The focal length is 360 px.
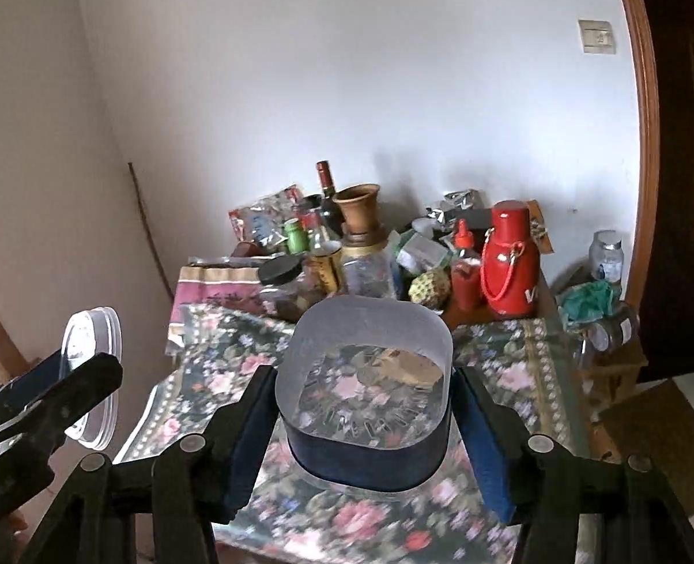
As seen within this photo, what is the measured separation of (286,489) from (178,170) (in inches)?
37.73

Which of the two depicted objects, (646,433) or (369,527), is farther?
(646,433)

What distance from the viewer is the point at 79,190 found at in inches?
33.36

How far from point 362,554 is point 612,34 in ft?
3.516

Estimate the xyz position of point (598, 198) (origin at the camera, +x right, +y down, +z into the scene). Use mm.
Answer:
(643, -219, 731)

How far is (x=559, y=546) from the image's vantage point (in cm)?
3.9

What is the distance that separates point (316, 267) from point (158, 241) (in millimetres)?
746

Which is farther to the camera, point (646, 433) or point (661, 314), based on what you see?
point (661, 314)

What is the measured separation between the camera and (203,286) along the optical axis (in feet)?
2.635

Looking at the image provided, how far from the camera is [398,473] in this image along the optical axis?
95 millimetres

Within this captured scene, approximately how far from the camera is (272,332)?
693 mm

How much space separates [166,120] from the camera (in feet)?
2.964

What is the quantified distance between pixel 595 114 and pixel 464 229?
1.632 ft

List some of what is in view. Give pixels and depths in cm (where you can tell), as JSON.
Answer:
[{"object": "brown paper scrap", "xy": [406, 361]}, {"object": "matching clear cup", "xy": [366, 395]}, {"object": "red flask", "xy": [506, 258], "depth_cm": 52.2}]

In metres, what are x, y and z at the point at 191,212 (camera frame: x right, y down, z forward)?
(-0.506, -0.225, 1.061)

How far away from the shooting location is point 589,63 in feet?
1.827

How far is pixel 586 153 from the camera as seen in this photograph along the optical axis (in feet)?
2.237
